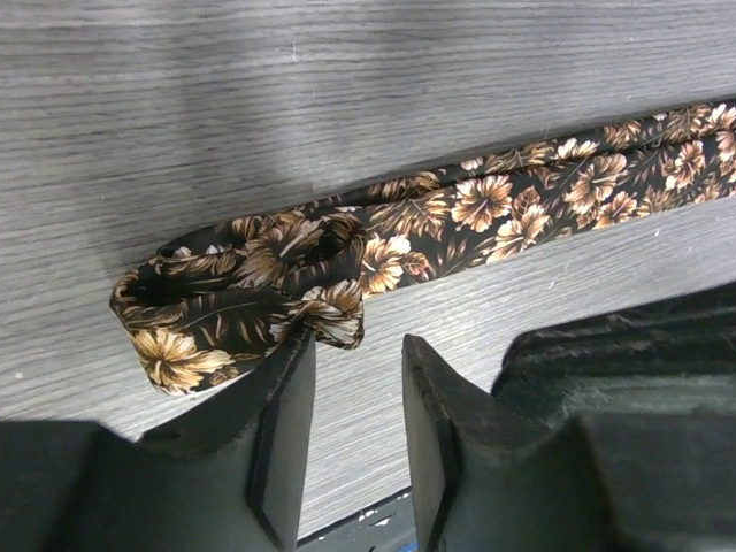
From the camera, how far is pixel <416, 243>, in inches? about 6.5 in
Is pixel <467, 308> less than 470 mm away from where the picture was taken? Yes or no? yes
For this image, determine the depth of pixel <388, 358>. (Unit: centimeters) about 20.7 cm
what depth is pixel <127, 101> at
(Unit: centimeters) about 11.1 cm
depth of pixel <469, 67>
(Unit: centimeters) about 15.3 cm
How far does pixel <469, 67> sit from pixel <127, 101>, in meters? about 0.098 m
